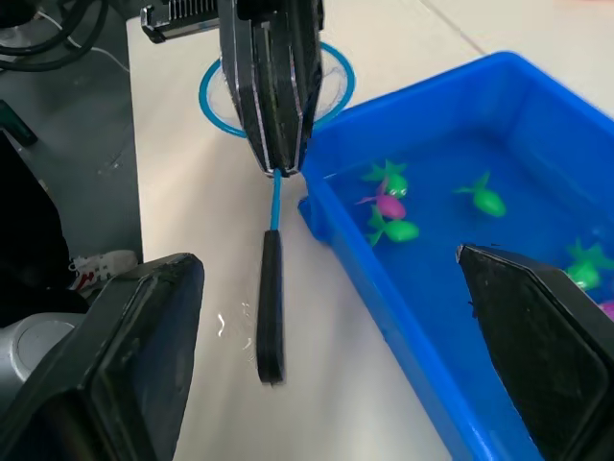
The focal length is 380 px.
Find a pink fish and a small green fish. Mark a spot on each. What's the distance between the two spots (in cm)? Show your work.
Pink fish: at (390, 208), depth ≈ 26.8 cm
Small green fish: at (397, 182), depth ≈ 28.3 cm
Gap in the image plane ≈ 2.2 cm
Depth gap = 28.3 - 26.8 = 1.5 cm
Distance = sqrt(gap in the image plane^2 + depth gap^2) = sqrt(2.2^2 + 1.5^2) = 2.7 cm
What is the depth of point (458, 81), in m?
0.280
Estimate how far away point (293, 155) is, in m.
0.131
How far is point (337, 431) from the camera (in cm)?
22.7
